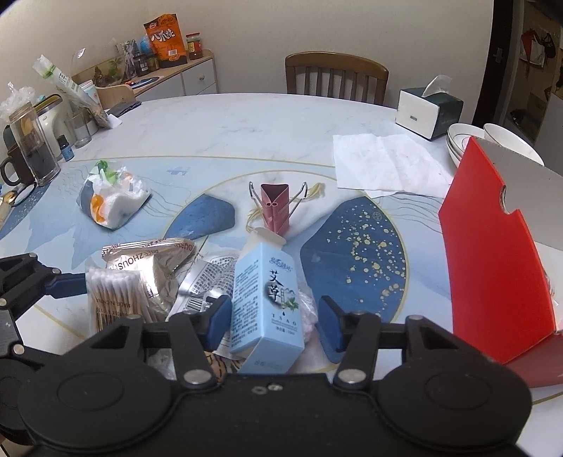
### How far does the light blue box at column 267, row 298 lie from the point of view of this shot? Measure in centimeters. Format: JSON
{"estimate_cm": 12.9}

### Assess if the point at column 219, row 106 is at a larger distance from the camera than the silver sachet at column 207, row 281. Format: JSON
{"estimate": true}

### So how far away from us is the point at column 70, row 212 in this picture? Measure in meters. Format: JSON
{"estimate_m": 0.305}

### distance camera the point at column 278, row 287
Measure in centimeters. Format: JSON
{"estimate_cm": 13.8}

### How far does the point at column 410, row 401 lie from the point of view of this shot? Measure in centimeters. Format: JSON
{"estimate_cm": 4.4}

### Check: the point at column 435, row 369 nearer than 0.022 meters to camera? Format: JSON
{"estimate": false}

